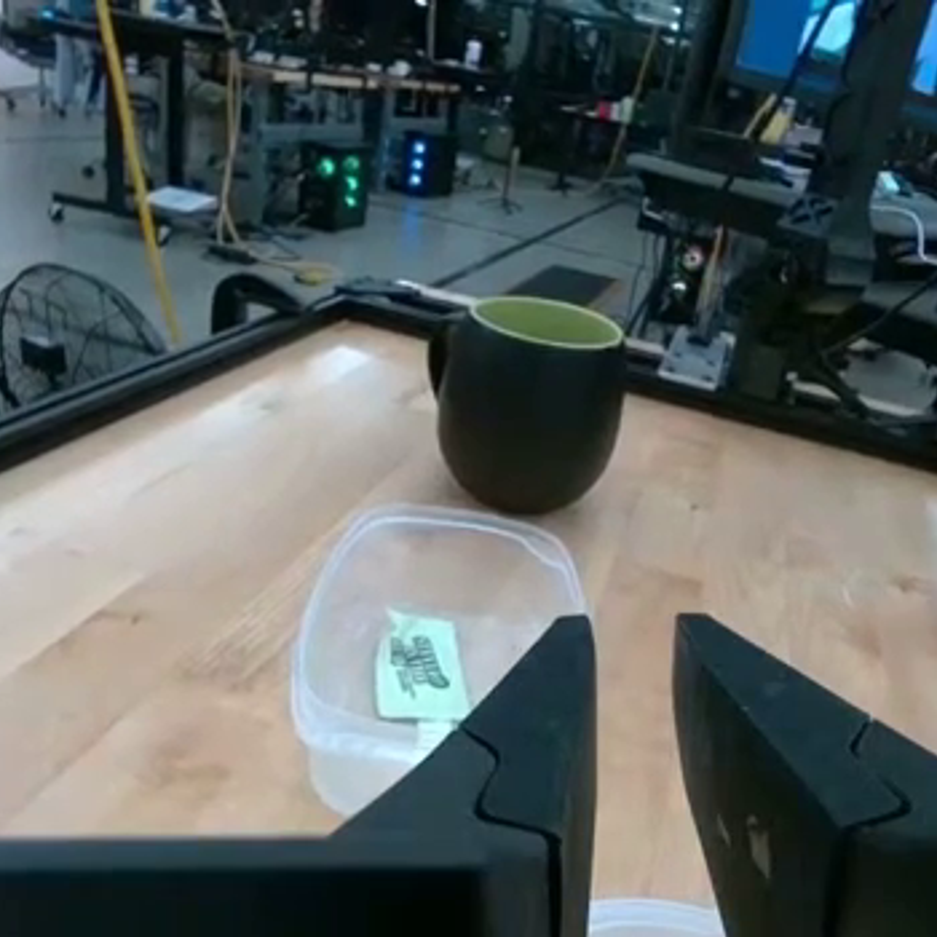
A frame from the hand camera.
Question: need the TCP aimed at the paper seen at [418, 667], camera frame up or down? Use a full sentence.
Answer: To aim directly at the paper seen at [418, 667], the end effector must shift, in its own camera frame, down.

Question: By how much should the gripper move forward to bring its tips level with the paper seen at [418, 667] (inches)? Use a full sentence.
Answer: Along where the gripper points, the separation between its tips and the paper seen at [418, 667] is 8.2 inches.

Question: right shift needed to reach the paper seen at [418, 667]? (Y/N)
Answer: N

